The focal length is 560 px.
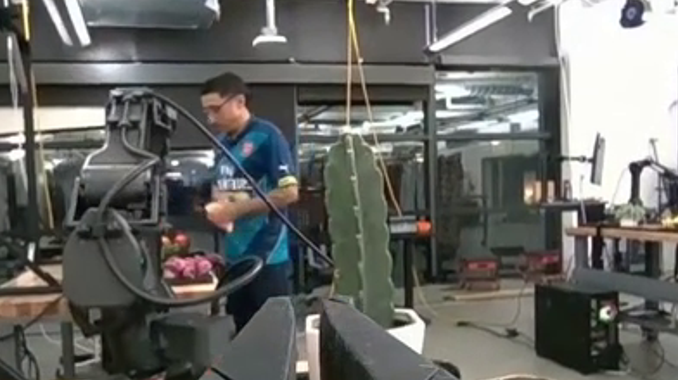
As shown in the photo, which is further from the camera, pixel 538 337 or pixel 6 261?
pixel 538 337

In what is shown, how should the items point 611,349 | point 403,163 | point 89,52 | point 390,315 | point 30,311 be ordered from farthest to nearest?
1. point 403,163
2. point 89,52
3. point 611,349
4. point 30,311
5. point 390,315

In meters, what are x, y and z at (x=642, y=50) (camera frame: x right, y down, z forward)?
(2.551, -1.169, 5.252)

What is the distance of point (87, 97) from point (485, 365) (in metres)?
3.62

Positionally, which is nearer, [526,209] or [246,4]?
[246,4]

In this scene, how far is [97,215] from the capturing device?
417 mm

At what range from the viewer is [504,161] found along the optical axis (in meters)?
5.58

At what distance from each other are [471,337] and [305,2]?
3.13 meters

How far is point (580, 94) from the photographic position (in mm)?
5674

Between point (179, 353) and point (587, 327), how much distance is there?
3.32 metres

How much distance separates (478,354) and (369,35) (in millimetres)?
2984

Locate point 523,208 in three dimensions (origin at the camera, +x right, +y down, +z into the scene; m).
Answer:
(1.718, 0.184, 5.616)

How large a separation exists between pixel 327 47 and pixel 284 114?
723 mm

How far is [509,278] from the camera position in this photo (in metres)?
5.54

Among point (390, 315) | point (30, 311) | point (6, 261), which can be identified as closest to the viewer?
point (390, 315)

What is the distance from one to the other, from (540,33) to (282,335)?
613.8 centimetres

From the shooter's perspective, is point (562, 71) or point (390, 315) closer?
point (390, 315)

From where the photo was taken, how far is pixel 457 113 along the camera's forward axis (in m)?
5.47

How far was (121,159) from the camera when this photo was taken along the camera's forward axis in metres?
0.51

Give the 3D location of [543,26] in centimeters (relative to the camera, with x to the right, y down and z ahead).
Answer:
(190.8, -153.4, 575.0)

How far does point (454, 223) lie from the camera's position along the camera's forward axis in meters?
5.40

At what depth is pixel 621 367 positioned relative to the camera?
3344mm

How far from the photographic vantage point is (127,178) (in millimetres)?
468
